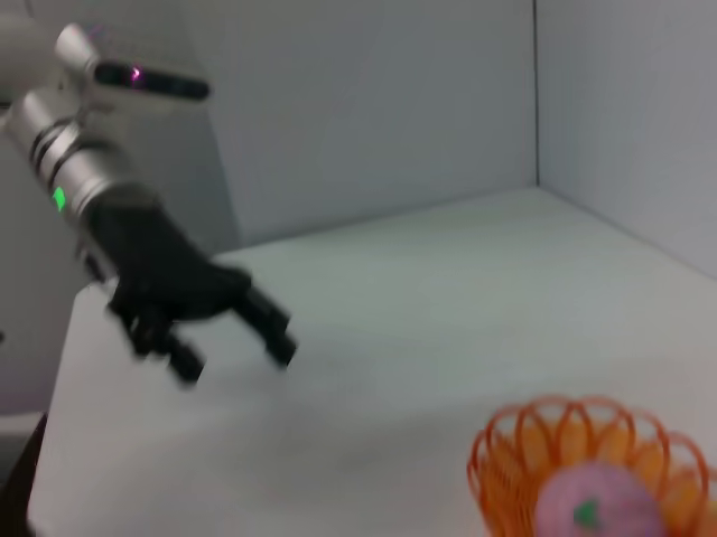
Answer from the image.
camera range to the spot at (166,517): 44 centimeters
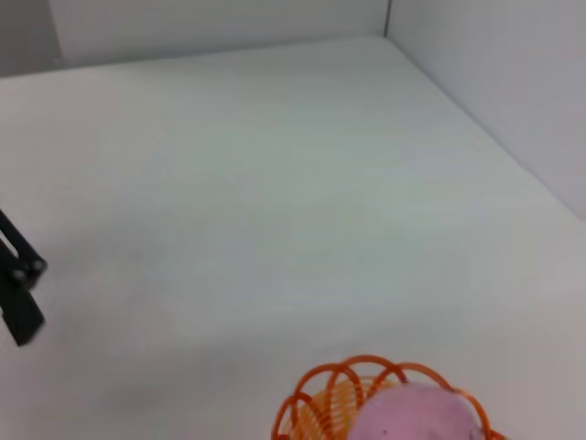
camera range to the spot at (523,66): 49 centimeters
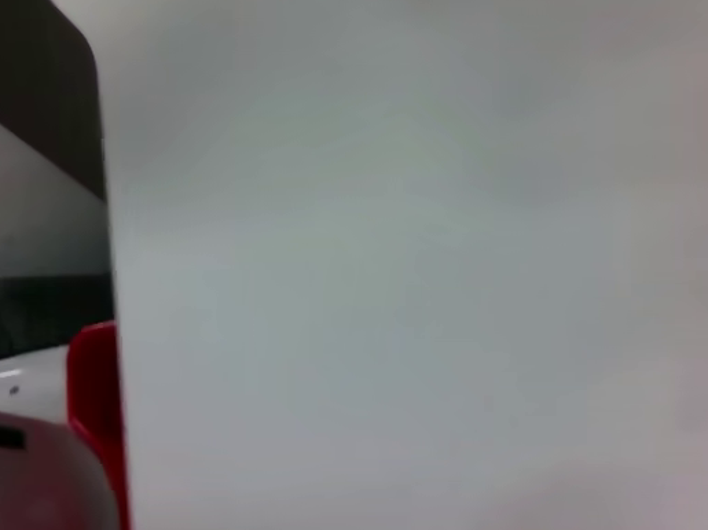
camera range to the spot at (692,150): 29 centimeters
